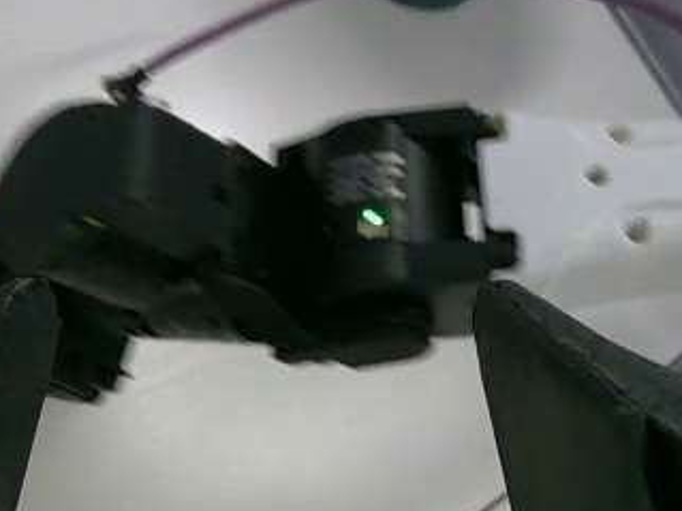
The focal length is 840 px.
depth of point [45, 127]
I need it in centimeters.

~26.4 cm

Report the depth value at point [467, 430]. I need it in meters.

~0.582 m

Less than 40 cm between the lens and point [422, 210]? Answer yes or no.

yes

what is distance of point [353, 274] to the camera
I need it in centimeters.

~26.9 cm

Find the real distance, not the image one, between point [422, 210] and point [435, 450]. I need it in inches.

~12.8 in

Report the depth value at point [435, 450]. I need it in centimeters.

~56.6 cm

